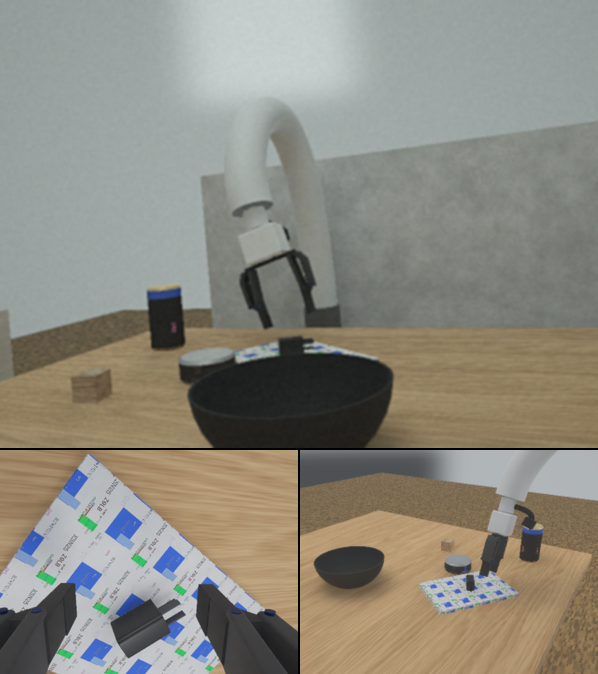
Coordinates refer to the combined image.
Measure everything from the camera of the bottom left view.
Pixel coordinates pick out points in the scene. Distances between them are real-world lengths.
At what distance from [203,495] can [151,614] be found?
10.6cm

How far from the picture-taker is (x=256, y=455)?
0.701 feet

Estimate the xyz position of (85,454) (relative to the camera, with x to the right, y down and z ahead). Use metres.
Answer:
(-0.043, -0.073, 0.169)

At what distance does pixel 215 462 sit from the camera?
0.20 meters

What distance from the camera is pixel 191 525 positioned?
0.707 ft

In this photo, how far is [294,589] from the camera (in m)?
0.29

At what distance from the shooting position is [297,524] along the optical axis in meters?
0.26

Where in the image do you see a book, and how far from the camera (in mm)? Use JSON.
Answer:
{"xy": [112, 583], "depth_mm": 199}

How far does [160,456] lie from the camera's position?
187 millimetres

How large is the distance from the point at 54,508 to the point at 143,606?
102mm

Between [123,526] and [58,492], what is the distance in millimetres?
51

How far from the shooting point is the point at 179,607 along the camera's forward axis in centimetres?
23.1

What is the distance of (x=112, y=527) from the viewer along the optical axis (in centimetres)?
18.3

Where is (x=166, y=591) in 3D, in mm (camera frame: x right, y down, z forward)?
(15, 26, 219)

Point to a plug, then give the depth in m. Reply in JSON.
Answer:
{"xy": [143, 626], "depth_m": 0.189}
